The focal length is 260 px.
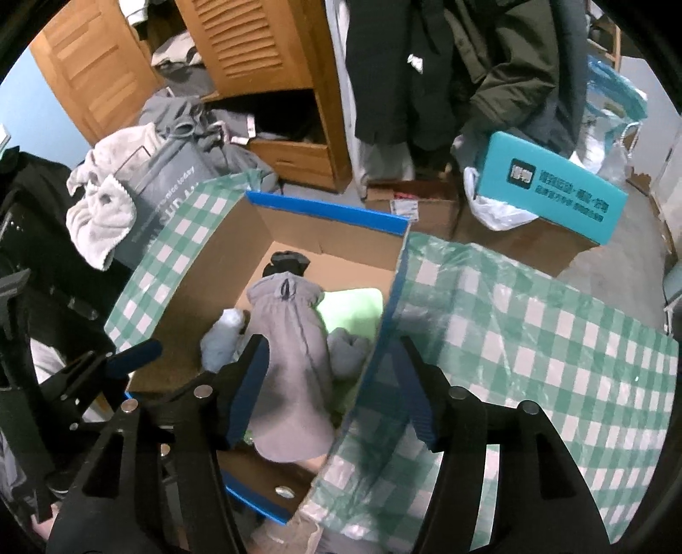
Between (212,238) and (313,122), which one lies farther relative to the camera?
(313,122)

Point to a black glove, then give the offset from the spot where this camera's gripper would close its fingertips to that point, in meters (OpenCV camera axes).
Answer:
(285, 262), offset (-0.059, -0.053, 0.213)

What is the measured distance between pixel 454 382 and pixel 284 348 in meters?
0.195

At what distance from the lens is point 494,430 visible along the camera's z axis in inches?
2.39

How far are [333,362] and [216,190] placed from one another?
0.441 metres

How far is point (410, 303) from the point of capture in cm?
32.2

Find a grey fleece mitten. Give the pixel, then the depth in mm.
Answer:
[294, 353], 270 mm

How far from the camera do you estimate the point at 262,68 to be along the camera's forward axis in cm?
54.7

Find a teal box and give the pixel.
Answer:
(554, 187)

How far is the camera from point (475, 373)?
0.851 feet

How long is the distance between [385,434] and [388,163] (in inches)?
28.25

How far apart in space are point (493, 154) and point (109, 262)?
2.517ft

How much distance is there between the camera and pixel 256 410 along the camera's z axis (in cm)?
23.7

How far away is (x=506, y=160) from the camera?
362mm

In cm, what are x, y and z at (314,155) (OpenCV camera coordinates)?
(-5.1, -39.2, 79.5)

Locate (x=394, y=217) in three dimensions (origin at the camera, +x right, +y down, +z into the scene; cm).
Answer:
(6.4, -5.8, 25.5)

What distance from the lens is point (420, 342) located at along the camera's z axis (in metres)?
0.288

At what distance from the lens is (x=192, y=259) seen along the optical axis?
1.475ft

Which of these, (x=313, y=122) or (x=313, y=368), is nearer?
(x=313, y=368)

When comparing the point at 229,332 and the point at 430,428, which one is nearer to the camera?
the point at 430,428

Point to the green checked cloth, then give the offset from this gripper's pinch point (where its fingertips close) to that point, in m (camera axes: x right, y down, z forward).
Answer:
(532,341), offset (0.264, 0.049, 0.132)
